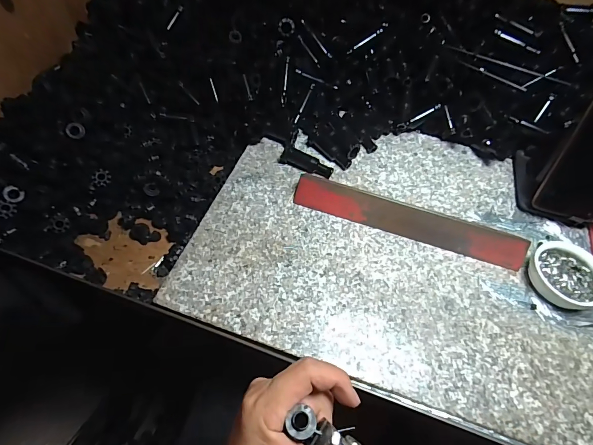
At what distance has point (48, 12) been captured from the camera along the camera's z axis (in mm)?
408

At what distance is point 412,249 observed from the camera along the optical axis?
39.2 centimetres

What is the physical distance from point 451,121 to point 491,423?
0.37 m

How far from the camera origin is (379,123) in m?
0.48

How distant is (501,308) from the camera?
1.180 ft

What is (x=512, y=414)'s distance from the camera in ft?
0.99

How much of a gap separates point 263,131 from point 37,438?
1.00 meters

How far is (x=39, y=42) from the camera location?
1.329 ft

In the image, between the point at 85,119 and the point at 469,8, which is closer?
the point at 85,119

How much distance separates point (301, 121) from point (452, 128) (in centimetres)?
21.0

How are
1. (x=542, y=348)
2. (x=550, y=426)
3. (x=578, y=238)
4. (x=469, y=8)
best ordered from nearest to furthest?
(x=550, y=426), (x=542, y=348), (x=578, y=238), (x=469, y=8)

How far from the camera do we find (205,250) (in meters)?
0.37

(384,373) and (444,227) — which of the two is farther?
(444,227)

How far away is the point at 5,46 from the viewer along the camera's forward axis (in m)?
0.37

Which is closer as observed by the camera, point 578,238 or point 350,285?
point 350,285

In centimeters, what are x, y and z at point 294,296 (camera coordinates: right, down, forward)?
(-0.2, 7.3, 34.8)

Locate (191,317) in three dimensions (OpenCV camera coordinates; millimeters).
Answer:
(-98, 90, 328)

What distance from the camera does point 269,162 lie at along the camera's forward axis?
44.9cm

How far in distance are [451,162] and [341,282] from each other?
24.9 centimetres

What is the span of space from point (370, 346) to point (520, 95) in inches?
15.65

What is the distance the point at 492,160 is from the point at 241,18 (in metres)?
0.41

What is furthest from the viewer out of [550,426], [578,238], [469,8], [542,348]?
[469,8]

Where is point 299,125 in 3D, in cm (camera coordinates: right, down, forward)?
(0.4, -13.2, 47.6)
